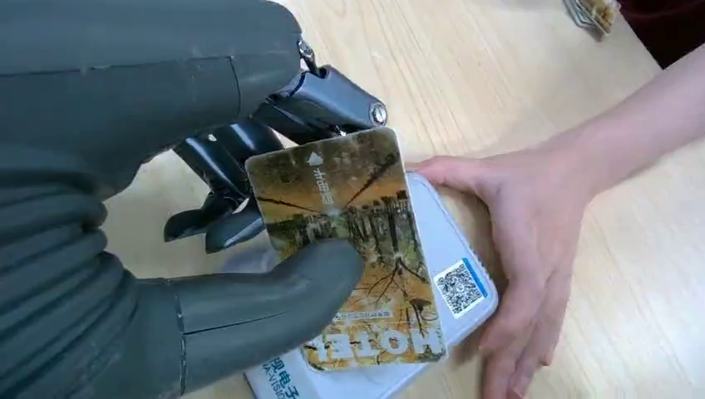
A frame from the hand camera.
Question: i need the depth for pixel (578, 179)
Answer in inches. Leave out the unit.
Answer: 9.1

Question: depth of pixel (465, 176)
Answer in inches. Leave out the unit.
Answer: 9.4

Question: Give an estimate of the distance between pixel (578, 179) and pixel (465, 176). Answer in inches. Leave out the unit.
Answer: 2.8

